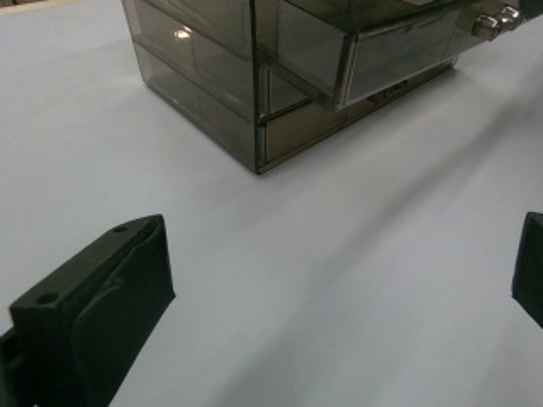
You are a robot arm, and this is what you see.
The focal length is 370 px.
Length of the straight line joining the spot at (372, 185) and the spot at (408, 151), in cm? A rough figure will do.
5cm
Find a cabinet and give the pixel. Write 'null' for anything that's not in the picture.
(226, 77)
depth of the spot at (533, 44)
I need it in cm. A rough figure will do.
37cm
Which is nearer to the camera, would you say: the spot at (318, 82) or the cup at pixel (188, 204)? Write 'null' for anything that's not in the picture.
null
